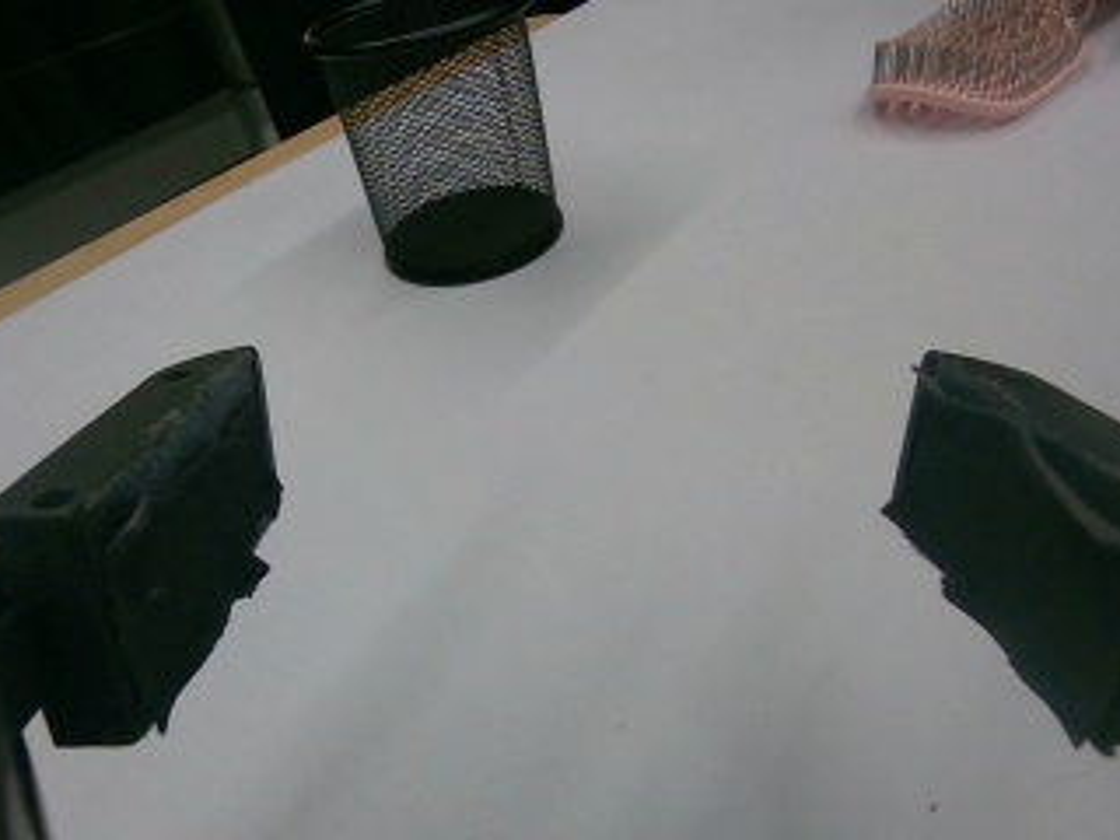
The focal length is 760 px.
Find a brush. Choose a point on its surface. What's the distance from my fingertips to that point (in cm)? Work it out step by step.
Where the fingertips would meet: pixel (569, 387), depth ~ 10.8 cm
Brush: pixel (985, 50), depth ~ 35.0 cm
Forward = object depth - fingertip depth = 35.0 - 10.8 = 24.2 cm
Right of the fingertips ~ 20.4 cm
Down from the fingertips ~ -16.7 cm
Total distance = sqrt(forward**2 + right**2 + down**2) = sqrt(24.2**2 + 20.4**2 + (-16.7)**2) = 35.8 cm
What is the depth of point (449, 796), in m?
0.159
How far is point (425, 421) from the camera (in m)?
0.257
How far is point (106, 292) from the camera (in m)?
0.387
